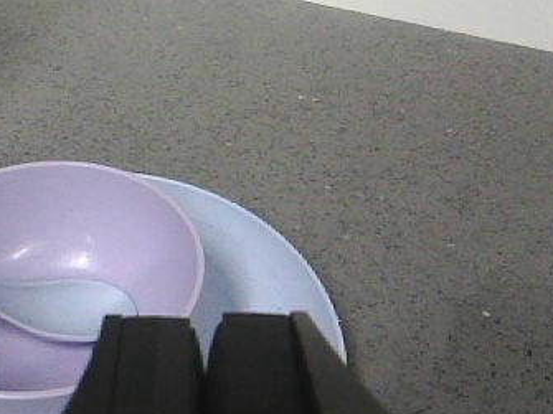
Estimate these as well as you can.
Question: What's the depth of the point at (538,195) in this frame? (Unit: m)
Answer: About 0.514m.

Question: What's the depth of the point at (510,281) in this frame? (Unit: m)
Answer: About 0.455m.

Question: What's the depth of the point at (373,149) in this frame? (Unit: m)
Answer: About 0.531m.

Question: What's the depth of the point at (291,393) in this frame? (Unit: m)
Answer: About 0.101m.

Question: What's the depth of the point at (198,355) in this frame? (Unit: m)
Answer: About 0.106m.

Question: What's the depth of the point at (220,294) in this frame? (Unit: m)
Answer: About 0.405m.

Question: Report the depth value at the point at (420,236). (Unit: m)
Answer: About 0.471m.

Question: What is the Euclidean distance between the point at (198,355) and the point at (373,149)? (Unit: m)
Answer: About 0.435m.

